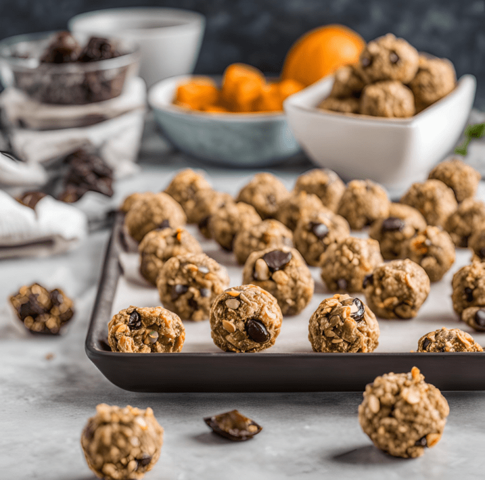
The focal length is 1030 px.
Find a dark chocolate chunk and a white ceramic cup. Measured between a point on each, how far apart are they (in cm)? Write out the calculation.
Dark chocolate chunk: at (233, 426), depth ~ 49.7 cm
White ceramic cup: at (151, 36), depth ~ 86.1 cm
Gap in the image plane ~ 27.1 cm
Depth gap = 86.1 - 49.7 = 36.4 cm
Straight-line distance = sqrt(gap in the image plane**2 + depth gap**2) = sqrt(27.1**2 + 36.4**2) = 45.4 cm
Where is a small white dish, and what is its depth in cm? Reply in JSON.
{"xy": [378, 135], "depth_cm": 70.3}
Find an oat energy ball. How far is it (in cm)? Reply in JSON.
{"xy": [403, 414], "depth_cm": 48.0}
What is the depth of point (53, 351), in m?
0.566
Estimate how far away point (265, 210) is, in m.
0.661
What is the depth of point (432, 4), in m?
0.911
